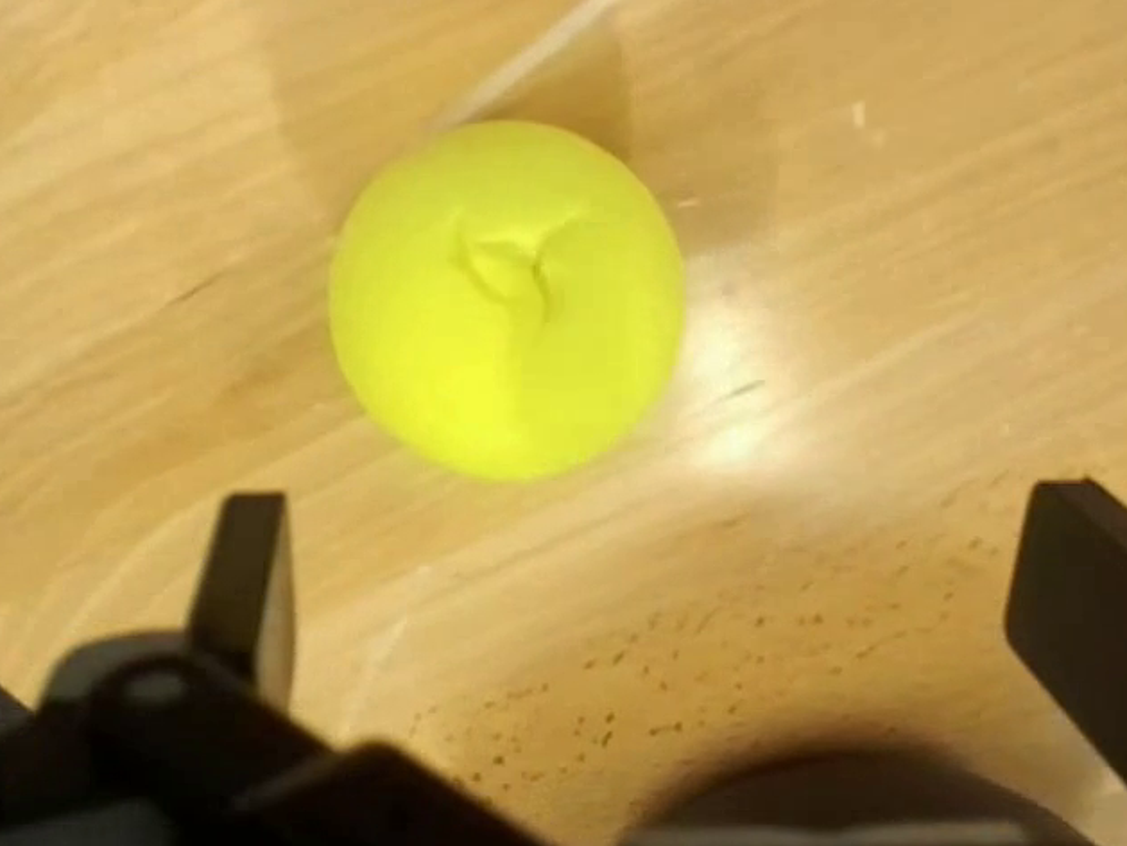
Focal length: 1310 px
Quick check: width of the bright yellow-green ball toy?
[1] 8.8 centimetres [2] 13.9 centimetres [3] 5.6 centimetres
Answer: [3]
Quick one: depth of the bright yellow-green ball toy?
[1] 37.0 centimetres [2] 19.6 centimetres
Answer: [2]
